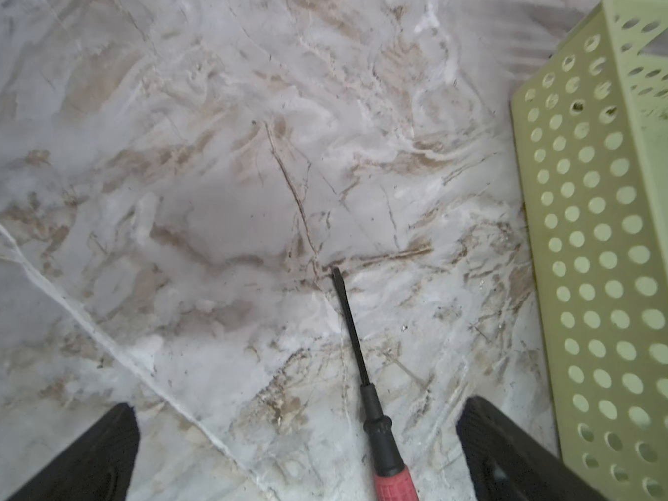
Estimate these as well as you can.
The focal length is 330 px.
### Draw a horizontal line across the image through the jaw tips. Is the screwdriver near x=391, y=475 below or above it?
below

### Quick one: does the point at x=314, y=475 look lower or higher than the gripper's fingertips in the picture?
lower

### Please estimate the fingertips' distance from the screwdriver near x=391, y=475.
12.0 centimeters

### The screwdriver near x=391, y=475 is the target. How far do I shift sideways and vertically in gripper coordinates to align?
right: 4.8 centimeters, down: 10.3 centimeters

